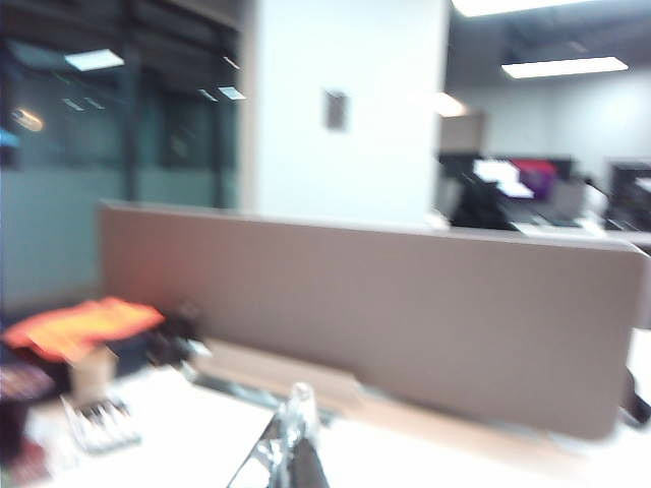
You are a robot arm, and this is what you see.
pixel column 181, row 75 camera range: 3.393 m
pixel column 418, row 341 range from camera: 0.801 m
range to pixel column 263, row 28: 1.831 m
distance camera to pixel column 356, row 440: 0.744 m
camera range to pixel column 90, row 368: 0.807 m
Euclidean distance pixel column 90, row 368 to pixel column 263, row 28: 1.482 m
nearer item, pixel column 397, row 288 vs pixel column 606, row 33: Pixel column 397, row 288
